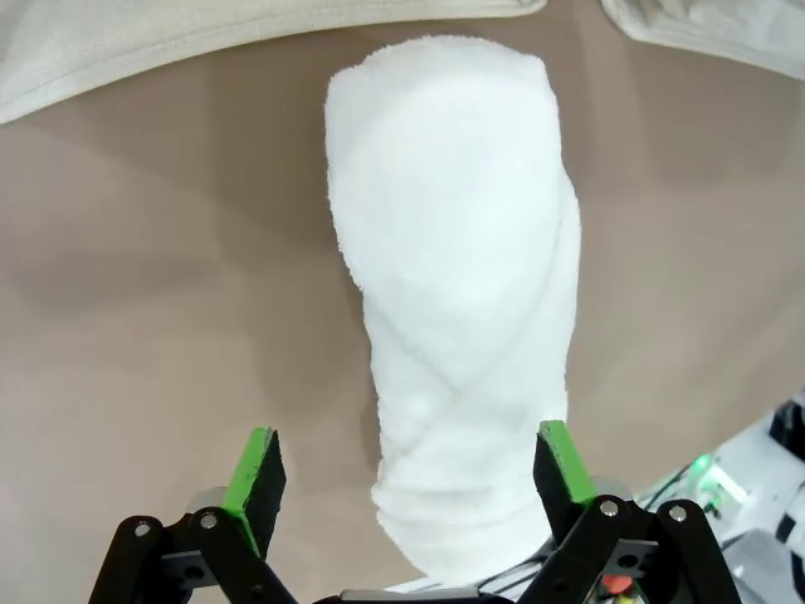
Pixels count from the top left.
<question>Jaw opening for the white towel, in inches? Reply in plain English.</question>
<answer>To fit around the white towel, the fingers should spread 2.9 inches.</answer>
<question>Find the depth of the white towel. Report lengths in inches. Reply in plain English.</question>
<answer>In camera coordinates, the white towel has a depth of 5.4 inches.</answer>
